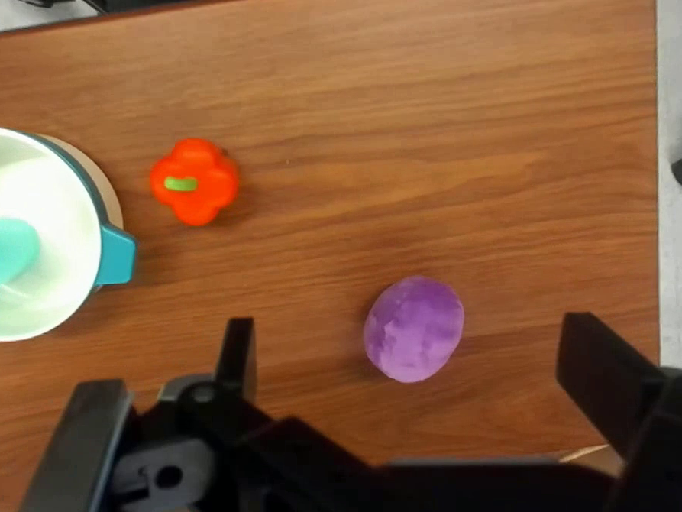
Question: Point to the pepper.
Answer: 195,183

